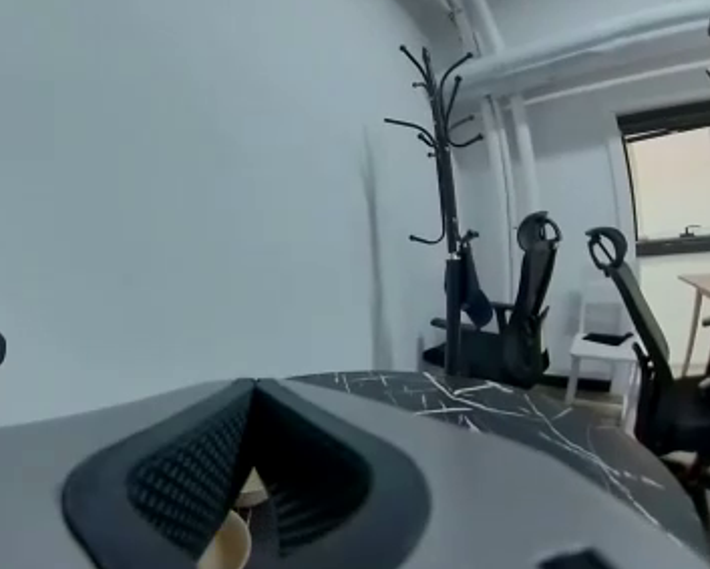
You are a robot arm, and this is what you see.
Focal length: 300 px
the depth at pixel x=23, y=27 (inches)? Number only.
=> 9.3
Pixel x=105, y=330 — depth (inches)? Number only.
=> 19.6
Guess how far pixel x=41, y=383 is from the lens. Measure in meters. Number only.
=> 0.391
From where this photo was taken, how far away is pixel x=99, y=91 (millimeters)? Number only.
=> 420
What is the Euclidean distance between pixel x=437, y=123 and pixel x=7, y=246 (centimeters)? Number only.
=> 129.4
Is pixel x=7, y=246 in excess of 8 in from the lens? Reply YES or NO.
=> YES
